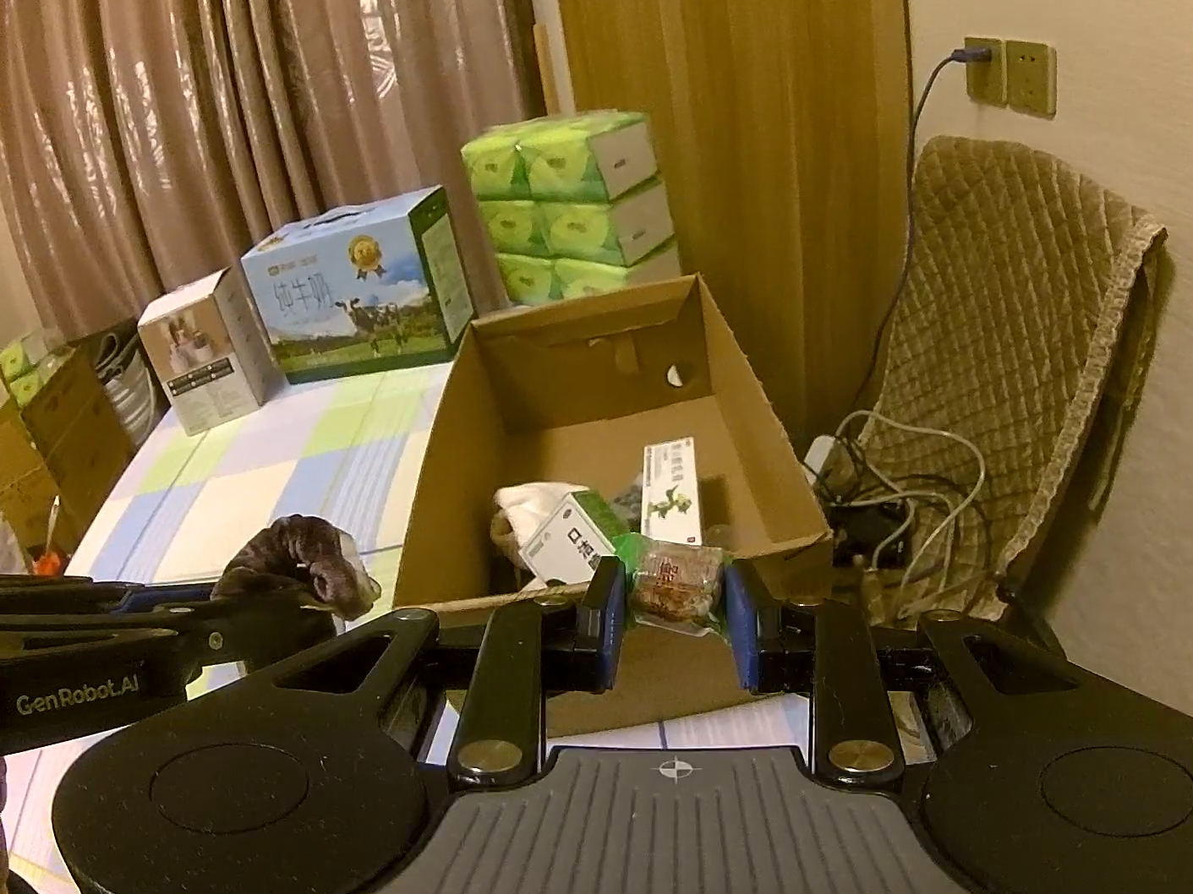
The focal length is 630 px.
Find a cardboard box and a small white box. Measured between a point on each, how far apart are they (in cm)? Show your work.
Cardboard box: pixel (204, 343), depth ≈ 65.8 cm
Small white box: pixel (669, 518), depth ≈ 40.4 cm
Gap across the image ≈ 63.3 cm
Depth gap = 65.8 - 40.4 = 25.4 cm
Total distance = √(gap across the image² + depth gap²) = √(63.3² + 25.4²) = 68.2 cm
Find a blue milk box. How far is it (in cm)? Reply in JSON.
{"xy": [354, 289], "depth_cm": 69.8}
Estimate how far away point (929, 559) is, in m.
0.803
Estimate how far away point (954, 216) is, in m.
0.732
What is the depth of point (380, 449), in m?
0.623
